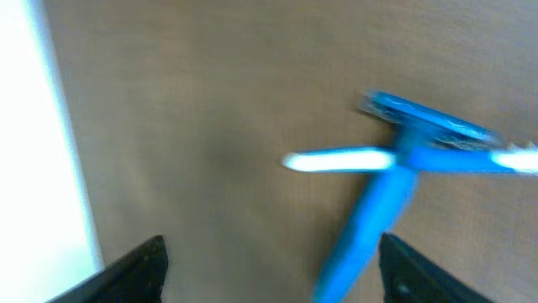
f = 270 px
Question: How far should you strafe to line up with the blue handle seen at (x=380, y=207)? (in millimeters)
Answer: 50 mm right

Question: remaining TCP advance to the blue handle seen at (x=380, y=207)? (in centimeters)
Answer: ~2.8 cm

